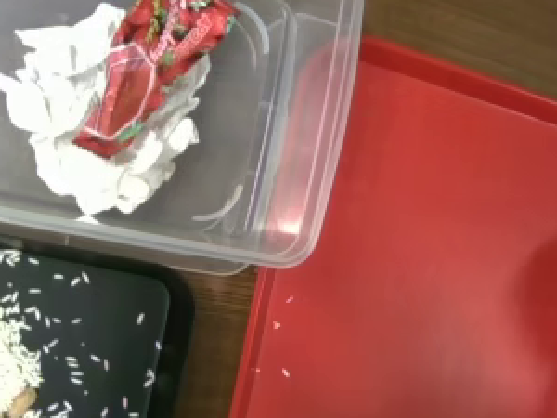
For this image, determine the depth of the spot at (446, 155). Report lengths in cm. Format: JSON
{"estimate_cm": 44.4}
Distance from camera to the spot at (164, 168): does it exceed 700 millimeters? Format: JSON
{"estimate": false}
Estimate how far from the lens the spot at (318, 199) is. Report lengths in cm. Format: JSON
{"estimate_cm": 30.7}
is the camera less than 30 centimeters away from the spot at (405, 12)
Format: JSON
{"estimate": false}
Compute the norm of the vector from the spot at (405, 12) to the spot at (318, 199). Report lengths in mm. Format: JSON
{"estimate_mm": 208}
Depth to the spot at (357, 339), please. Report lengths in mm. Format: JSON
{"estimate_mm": 417}
